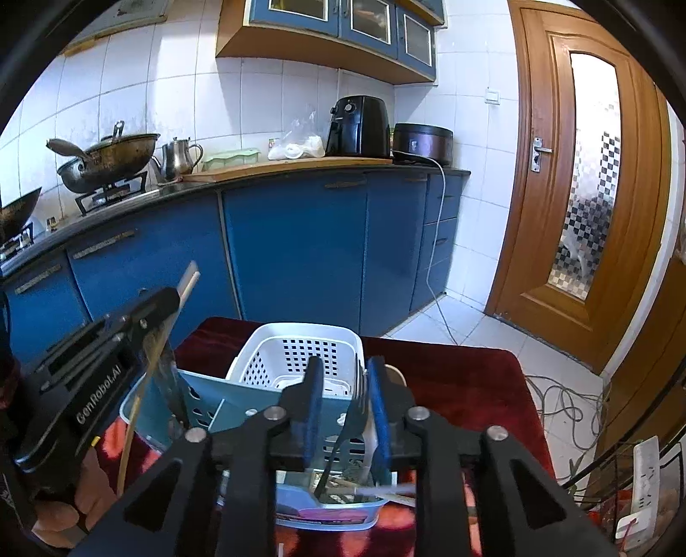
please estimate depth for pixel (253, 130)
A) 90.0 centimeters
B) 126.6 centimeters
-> A) 90.0 centimeters
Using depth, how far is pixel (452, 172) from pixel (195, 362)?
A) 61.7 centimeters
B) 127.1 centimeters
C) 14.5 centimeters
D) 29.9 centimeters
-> B) 127.1 centimeters
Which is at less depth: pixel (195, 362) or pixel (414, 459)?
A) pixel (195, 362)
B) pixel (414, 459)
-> B) pixel (414, 459)
